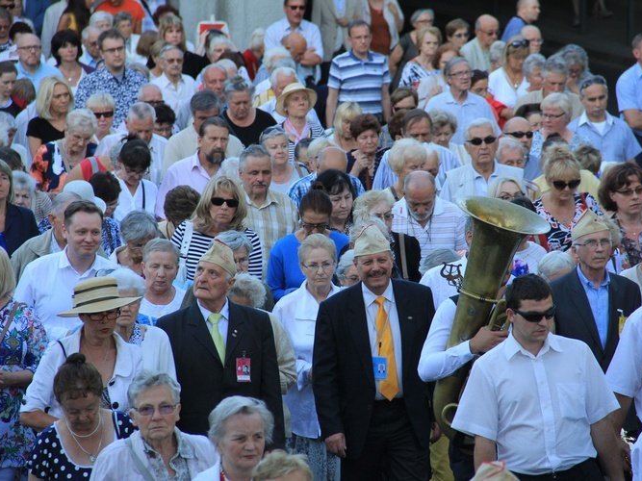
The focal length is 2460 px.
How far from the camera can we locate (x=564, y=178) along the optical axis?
19770mm

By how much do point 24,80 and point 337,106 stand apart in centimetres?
417

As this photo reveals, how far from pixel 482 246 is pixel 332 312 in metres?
1.58

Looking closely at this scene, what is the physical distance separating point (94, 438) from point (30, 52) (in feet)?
54.0

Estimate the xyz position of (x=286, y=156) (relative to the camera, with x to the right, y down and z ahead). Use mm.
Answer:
(-317, -770, 22502)

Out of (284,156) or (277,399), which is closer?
(277,399)

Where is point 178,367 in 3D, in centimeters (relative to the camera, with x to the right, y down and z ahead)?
(-84, 74, 1448)

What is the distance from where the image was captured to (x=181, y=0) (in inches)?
1532

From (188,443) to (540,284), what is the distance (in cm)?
201

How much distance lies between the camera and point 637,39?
29.2 m

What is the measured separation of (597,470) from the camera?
13046mm

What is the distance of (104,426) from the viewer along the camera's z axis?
42.5 ft

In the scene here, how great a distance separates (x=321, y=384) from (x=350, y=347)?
0.29 meters

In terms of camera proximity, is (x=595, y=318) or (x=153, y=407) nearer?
(x=153, y=407)

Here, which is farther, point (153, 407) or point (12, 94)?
point (12, 94)

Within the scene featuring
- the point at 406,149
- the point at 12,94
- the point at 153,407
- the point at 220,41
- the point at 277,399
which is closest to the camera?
the point at 153,407

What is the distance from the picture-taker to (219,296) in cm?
1486

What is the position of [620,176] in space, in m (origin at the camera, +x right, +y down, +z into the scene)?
(2.35, -0.50, 19.31)

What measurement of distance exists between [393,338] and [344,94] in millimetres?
14692

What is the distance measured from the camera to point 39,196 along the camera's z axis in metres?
20.7

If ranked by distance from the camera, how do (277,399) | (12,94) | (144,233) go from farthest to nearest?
(12,94) → (144,233) → (277,399)

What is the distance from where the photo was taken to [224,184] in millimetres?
18333

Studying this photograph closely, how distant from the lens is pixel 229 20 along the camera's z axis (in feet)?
124
